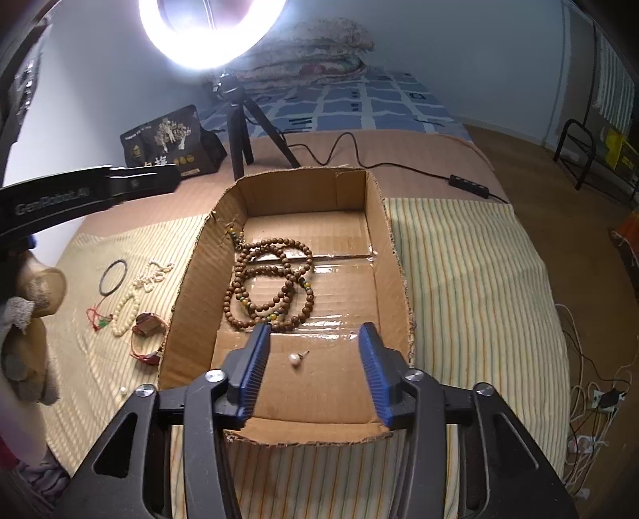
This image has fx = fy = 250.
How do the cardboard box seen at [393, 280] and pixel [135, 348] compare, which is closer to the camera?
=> the cardboard box seen at [393, 280]
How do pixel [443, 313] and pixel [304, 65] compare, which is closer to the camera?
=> pixel [443, 313]
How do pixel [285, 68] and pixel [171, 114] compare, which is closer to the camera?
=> pixel [171, 114]
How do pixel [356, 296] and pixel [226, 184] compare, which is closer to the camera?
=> pixel [356, 296]
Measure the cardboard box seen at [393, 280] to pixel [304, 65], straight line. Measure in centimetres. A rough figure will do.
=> about 103 cm
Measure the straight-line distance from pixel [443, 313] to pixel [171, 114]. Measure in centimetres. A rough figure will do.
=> about 52 cm
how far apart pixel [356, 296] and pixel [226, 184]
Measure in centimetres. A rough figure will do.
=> about 31 cm
